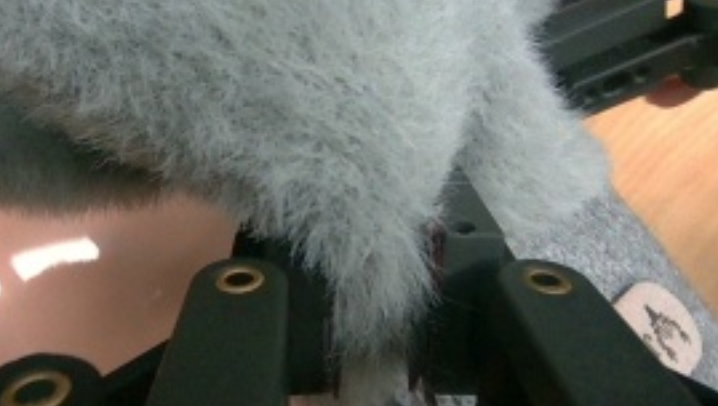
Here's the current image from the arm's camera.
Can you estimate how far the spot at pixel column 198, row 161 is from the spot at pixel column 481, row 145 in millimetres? 45
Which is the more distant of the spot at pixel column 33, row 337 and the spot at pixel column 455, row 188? spot at pixel column 33, row 337
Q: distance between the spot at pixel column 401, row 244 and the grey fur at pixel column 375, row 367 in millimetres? 20
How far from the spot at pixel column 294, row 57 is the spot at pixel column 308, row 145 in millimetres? 12
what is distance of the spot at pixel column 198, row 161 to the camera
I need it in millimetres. 78
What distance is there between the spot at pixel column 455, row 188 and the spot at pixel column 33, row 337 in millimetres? 189
